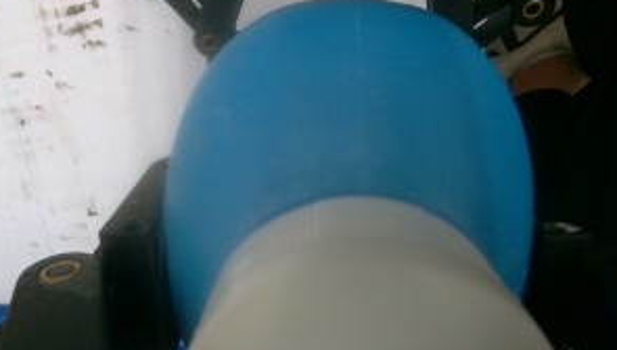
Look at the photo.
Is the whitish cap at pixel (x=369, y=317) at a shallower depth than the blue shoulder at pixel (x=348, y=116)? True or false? True.
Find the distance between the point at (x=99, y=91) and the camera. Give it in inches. 11.1
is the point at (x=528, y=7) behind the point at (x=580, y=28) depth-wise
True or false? False.
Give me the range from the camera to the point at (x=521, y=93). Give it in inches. 24.8
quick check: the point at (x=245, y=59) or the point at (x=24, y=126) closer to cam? point at (x=245, y=59)
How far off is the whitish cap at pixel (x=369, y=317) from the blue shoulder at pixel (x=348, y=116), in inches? 1.4
